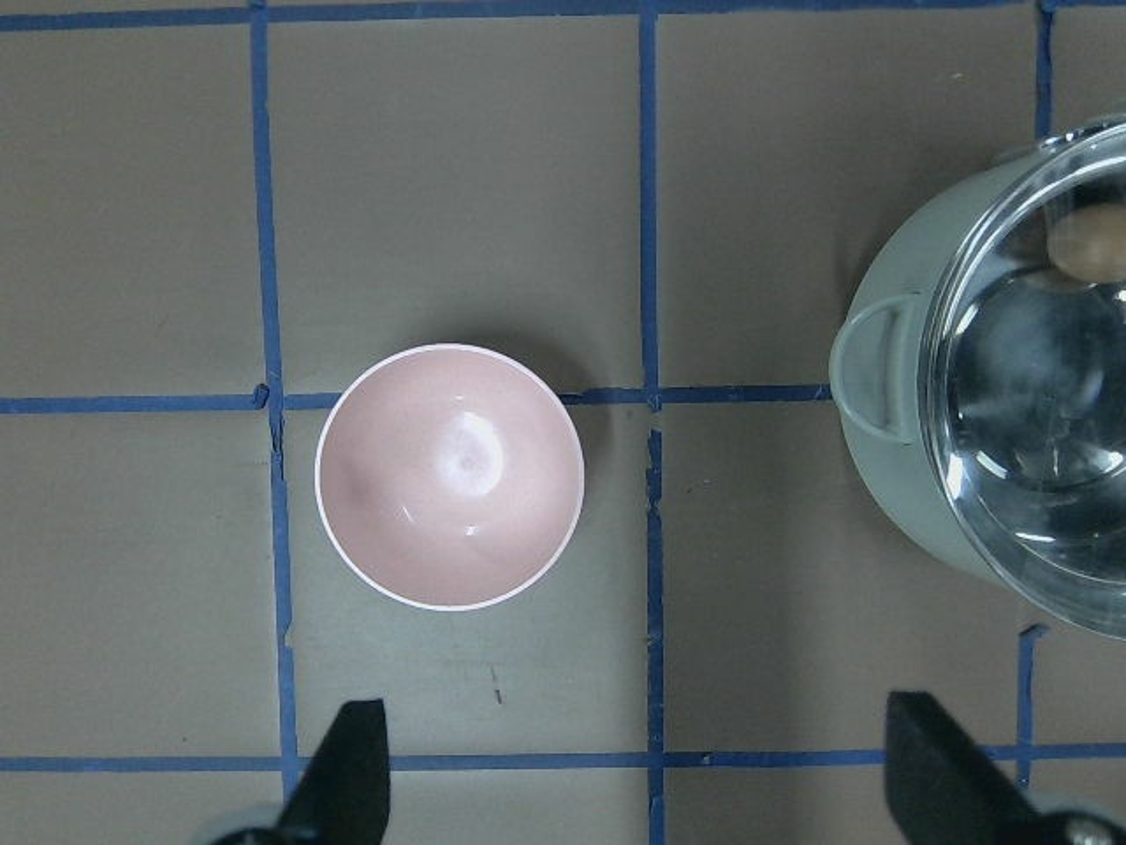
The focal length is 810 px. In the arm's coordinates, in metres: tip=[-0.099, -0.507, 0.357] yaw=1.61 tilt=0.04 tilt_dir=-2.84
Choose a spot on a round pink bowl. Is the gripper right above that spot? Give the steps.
Round pink bowl: at (447, 453)
Spot straight below the gripper: (594, 478)
Offset right in the image ≈ -0.092 m
Offset up in the image ≈ 0.018 m
Image right, in the arm's axes = (cos(yaw), sin(yaw)) = (cos(1.61), sin(1.61)) = (-0.039, 0.999)
Image up, in the arm's axes = (-sin(yaw), cos(yaw)) = (-0.999, -0.039)
Move = offset right × image right + offset up × image up = -0.092 × (-0.039, 0.999) + 0.018 × (-0.999, -0.039) = (-0.014, -0.093) m
New position = tip + move = (-0.099, -0.507) + (-0.014, -0.093) = (-0.113, -0.600) m
Length of the move = √((-0.014)² + (-0.093)²) = 0.094 m
Lined up (within 0.02 m)? 0.094 ≥ 0.02, so no
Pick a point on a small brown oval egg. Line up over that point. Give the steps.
Small brown oval egg: at (1088, 238)
Spot straight below the gripper: (594, 478)
Offset right in the image ≈ 0.263 m
Offset up in the image ≈ 0.137 m
Image right, in the arm's axes = (cos(yaw), sin(yaw)) = (cos(1.61), sin(1.61)) = (-0.039, 0.999)
Image up, in the arm's axes = (-sin(yaw), cos(yaw)) = (-0.999, -0.039)
Move = offset right × image right + offset up × image up = 0.263 × (-0.039, 0.999) + 0.137 × (-0.999, -0.039) = (-0.147, 0.257) m
New position = tip + move = (-0.099, -0.507) + (-0.147, 0.257) = (-0.246, -0.250) m
Length of the move = √((-0.147)² + 0.257²) = 0.296 m
Lined up before moving (within 0.02 m)? 0.296 ≥ 0.02, so no
